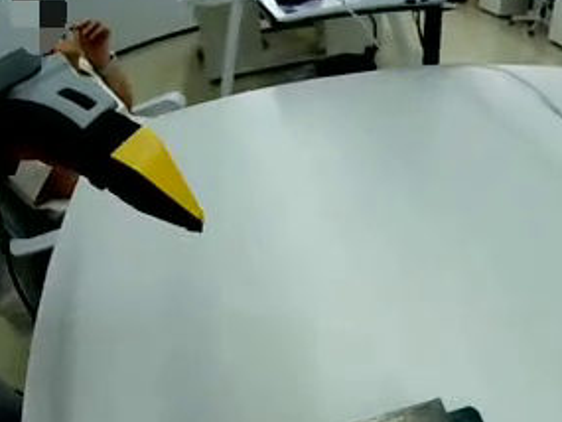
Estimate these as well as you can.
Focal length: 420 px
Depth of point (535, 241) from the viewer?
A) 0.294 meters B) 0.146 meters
A)
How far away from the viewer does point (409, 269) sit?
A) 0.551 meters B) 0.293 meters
B)
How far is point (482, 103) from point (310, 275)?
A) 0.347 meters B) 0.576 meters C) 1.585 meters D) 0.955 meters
A)
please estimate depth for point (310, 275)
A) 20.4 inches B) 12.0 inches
B)
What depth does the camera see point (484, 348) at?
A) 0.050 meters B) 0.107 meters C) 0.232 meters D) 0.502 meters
C)
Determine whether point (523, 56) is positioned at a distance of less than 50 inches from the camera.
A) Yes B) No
B)
